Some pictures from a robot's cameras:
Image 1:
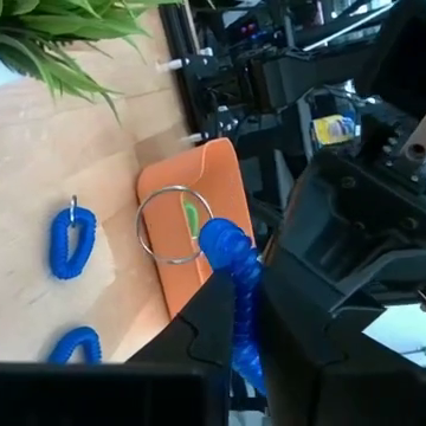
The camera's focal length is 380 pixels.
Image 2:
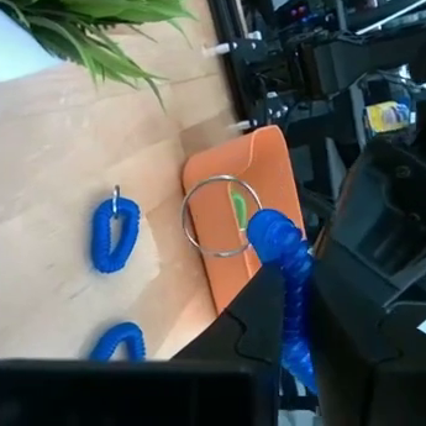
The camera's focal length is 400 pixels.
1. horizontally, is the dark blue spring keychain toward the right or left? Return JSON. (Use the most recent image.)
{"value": "left"}
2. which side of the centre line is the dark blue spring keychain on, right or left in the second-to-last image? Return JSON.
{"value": "left"}
